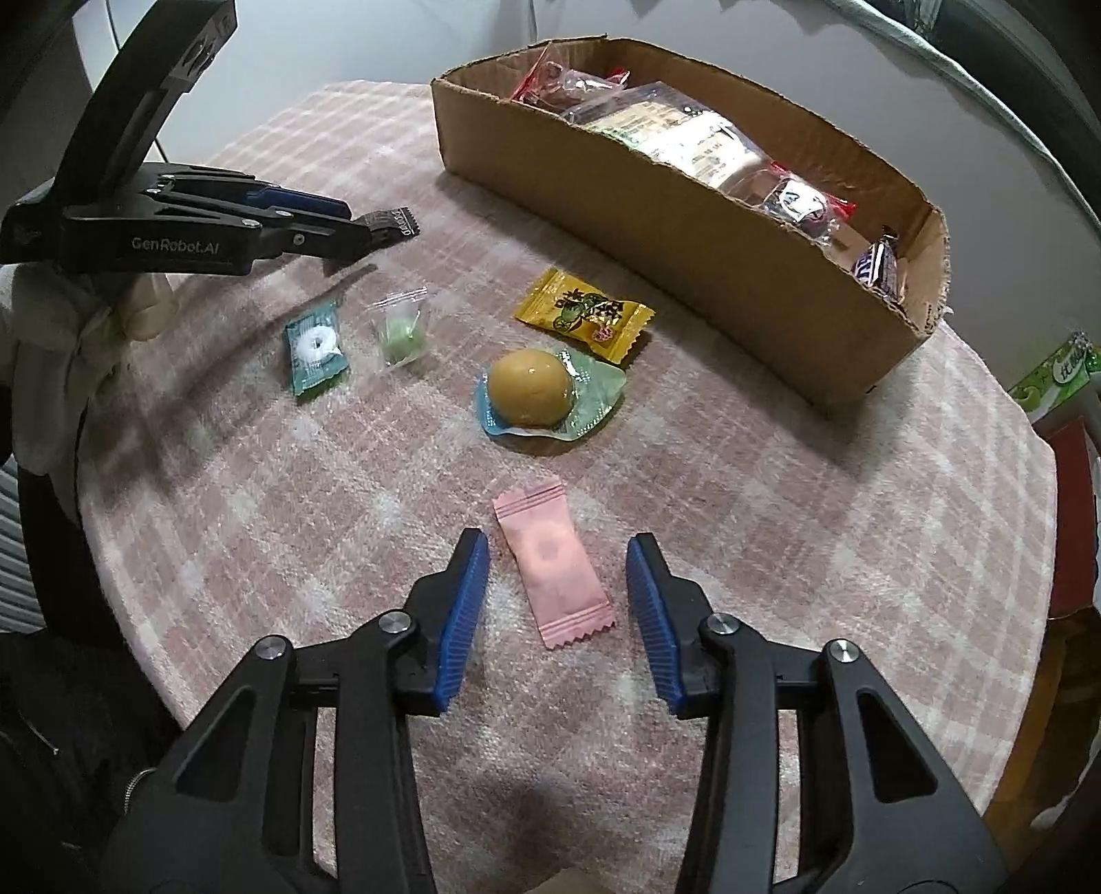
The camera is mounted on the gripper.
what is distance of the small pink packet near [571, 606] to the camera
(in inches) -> Depth: 4.7 in.
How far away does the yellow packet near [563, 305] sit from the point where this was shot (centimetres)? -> 16.2 cm or so.
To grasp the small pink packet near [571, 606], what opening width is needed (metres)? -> Probably around 0.020 m.
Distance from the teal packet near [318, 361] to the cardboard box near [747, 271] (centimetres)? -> roughly 16.5 cm
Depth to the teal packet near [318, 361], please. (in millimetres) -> The camera is 149 mm from the teal packet near [318, 361].
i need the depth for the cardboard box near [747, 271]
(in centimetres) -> 13.1 cm.
